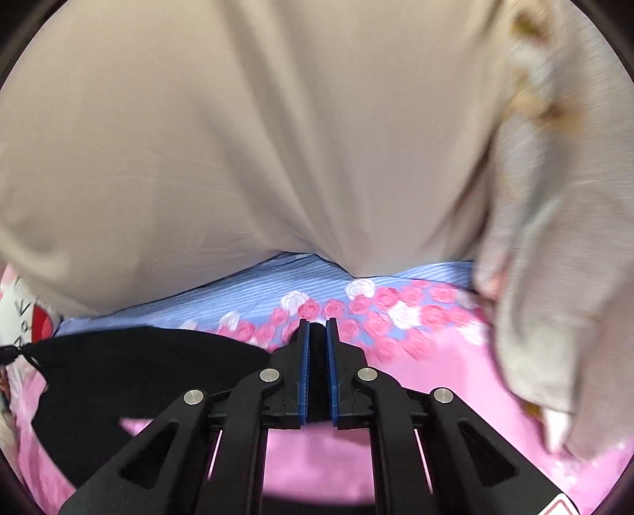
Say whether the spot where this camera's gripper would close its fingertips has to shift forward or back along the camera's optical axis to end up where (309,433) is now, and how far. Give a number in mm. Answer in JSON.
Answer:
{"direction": "forward", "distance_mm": 71}

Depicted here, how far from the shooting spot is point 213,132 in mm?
191

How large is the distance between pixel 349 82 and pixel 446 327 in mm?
262

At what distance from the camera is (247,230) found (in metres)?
0.289

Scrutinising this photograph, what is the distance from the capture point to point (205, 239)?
282mm

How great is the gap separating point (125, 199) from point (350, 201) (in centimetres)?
25.5

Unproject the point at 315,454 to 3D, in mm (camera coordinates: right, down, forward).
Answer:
(-2, 176, 181)

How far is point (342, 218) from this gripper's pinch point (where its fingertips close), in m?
0.160

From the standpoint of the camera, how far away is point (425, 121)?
17.7 cm

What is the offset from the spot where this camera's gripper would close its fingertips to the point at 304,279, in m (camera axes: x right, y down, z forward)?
(-0.021, -0.017, 0.226)

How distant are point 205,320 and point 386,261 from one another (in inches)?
11.21

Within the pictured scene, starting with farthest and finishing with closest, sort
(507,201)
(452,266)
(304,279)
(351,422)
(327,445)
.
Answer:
(304,279), (452,266), (327,445), (507,201), (351,422)

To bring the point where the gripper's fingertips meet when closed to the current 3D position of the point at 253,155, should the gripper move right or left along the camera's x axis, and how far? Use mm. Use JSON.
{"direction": "left", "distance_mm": 64}

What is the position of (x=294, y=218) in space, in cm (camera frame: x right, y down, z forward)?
(-2.7, -5.3, 27.1)

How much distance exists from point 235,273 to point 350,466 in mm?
339

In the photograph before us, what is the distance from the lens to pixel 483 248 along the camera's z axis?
0.195 meters

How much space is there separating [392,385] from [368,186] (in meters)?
0.195

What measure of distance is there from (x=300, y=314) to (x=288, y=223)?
0.388 ft

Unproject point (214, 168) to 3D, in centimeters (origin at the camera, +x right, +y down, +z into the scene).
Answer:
(-10.4, -9.9, 21.9)

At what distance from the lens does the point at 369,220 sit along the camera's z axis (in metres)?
0.259

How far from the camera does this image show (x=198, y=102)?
6.55 inches

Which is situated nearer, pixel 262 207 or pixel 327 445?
pixel 327 445

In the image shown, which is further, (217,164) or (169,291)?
(169,291)

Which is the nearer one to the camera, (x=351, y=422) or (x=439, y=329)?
(x=351, y=422)

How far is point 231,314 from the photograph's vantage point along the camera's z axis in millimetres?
347

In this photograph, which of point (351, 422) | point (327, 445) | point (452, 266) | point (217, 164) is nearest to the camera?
point (351, 422)

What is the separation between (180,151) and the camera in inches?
7.73
